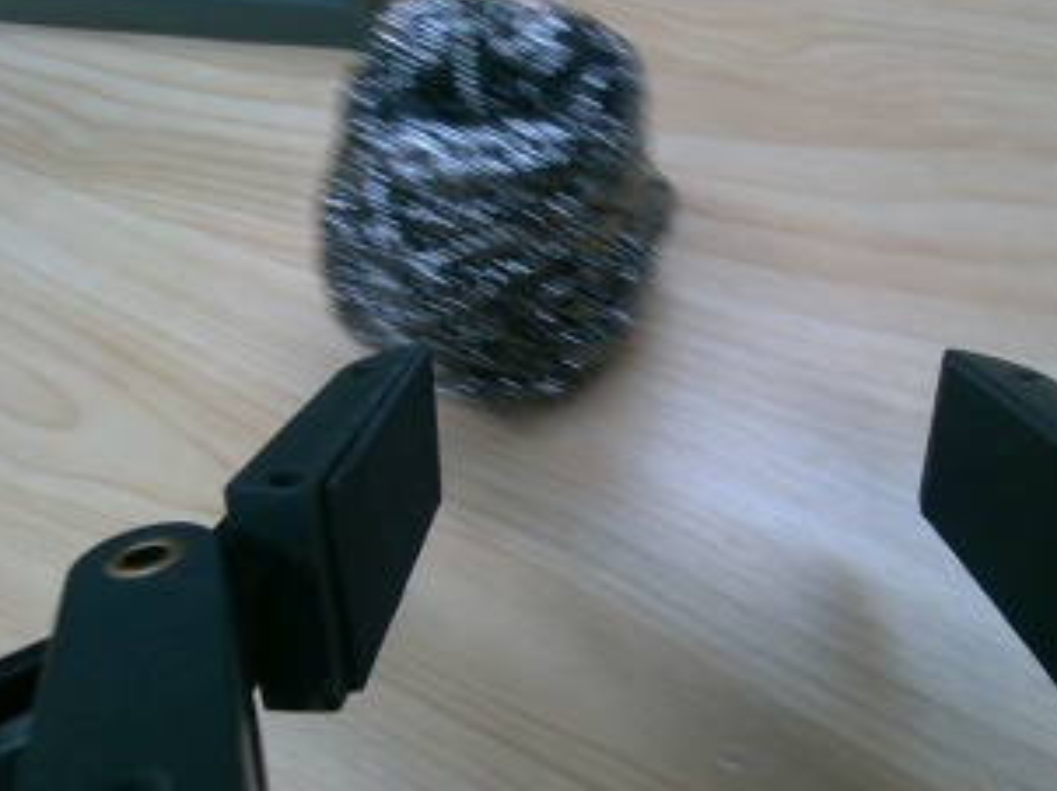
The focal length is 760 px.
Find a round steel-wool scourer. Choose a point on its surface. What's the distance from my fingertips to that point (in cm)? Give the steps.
Where the fingertips would meet: at (678, 415), depth: about 11.2 cm
Round steel-wool scourer: at (498, 194), depth: about 10.5 cm
Forward = object depth - fingertip depth = 10.5 - 11.2 = -0.7 cm
Right of the fingertips: about -2.5 cm
Down from the fingertips: about -3.1 cm
Total distance = sqrt(forward^2 + right^2 + down^2) = sqrt((-0.7)^2 + (-2.5)^2 + (-3.1)^2) = 4.0 cm
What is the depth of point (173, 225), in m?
0.171
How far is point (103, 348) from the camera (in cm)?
15.5
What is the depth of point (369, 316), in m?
0.122
